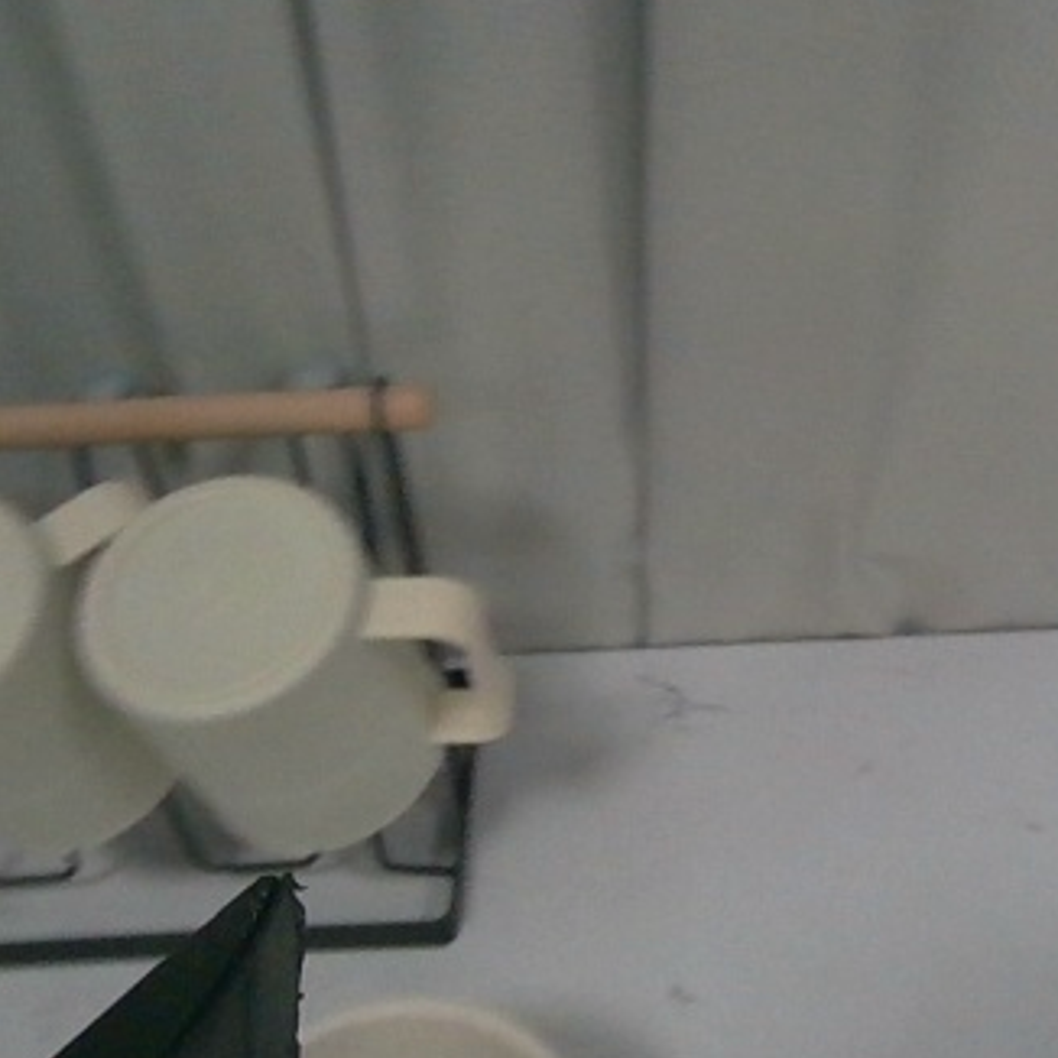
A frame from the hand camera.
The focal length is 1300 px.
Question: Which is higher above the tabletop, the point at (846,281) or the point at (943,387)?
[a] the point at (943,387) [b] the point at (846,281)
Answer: b

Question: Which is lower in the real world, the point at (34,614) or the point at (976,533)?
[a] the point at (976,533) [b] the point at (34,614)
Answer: a

